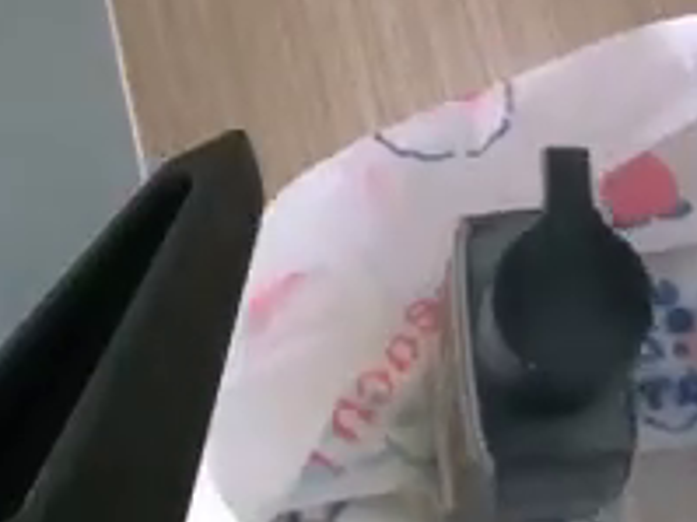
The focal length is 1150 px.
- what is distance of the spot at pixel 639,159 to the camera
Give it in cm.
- approximately 31.7 cm
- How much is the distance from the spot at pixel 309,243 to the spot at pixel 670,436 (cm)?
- approximately 13.2 cm
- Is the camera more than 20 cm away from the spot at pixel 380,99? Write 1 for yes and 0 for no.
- 1
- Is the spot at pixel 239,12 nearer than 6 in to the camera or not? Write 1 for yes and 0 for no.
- 0
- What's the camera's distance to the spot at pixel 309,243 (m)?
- approximately 0.270 m
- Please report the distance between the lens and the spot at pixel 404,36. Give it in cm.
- approximately 36.7 cm
